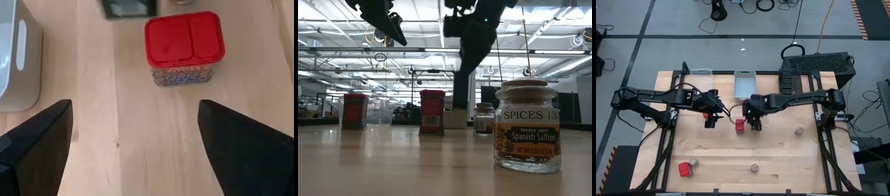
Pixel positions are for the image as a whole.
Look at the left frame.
For the fingertips to be even with the red lid seen at [183, 39], the arm must advance 12.9 centimetres.
The red lid seen at [183, 39] lies to the gripper's right.
